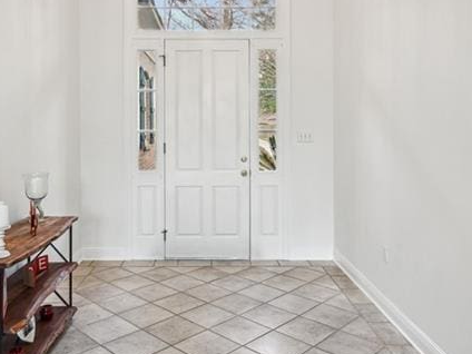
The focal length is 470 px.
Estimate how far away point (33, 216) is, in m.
2.867
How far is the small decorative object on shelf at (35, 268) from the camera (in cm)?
289.6
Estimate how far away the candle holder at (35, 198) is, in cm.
293.0
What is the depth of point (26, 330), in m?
2.627
